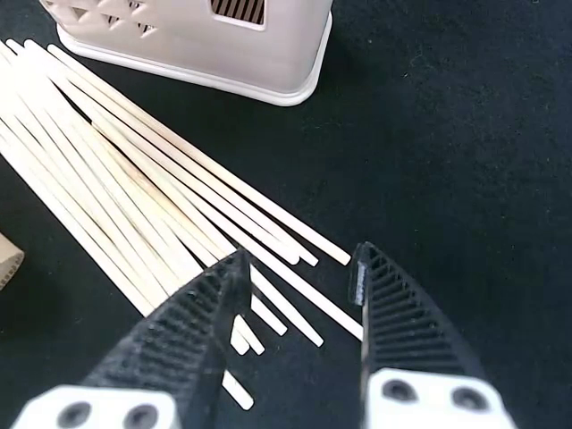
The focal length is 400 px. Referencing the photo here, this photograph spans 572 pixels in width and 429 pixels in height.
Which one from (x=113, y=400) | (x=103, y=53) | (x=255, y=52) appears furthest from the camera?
(x=103, y=53)

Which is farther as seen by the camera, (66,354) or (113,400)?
(66,354)

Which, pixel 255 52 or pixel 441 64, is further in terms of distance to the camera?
pixel 441 64

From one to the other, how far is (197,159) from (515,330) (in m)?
0.18

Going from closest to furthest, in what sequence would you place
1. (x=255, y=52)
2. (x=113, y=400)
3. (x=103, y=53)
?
(x=113, y=400) < (x=255, y=52) < (x=103, y=53)

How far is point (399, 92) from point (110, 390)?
20.0 cm

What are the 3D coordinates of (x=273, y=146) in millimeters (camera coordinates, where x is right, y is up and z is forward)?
(-4, 33, 212)

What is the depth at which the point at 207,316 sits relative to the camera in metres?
0.10

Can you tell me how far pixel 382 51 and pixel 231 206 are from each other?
12.1cm

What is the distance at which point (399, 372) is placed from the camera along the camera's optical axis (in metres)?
0.08

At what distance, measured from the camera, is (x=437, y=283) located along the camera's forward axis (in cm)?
20.0

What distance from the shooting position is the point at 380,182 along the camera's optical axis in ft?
0.69

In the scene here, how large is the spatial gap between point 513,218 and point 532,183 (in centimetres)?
2.3

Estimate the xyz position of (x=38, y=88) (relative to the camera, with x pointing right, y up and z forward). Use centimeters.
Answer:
(-12.6, 6.3, 21.2)

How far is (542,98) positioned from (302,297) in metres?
0.17

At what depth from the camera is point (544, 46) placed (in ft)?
0.76

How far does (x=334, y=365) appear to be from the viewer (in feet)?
0.62

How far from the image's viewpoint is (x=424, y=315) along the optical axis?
10.2cm

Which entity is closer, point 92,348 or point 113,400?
point 113,400

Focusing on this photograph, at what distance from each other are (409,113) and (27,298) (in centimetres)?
21.2

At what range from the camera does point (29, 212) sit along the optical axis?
0.20 metres

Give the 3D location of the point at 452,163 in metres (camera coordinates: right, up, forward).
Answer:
(0.091, 0.024, 0.215)

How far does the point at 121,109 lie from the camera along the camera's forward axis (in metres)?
0.21
